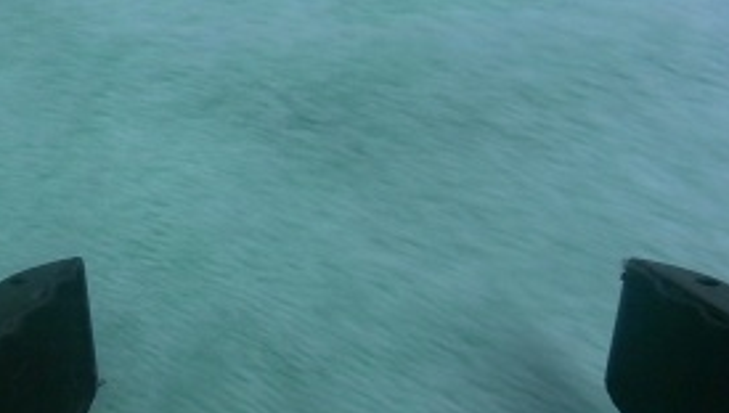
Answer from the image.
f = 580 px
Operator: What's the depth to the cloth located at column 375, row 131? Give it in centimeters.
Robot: 14.8 cm
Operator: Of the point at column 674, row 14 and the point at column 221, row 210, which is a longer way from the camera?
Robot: the point at column 674, row 14
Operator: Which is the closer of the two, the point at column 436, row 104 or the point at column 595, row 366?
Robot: the point at column 595, row 366
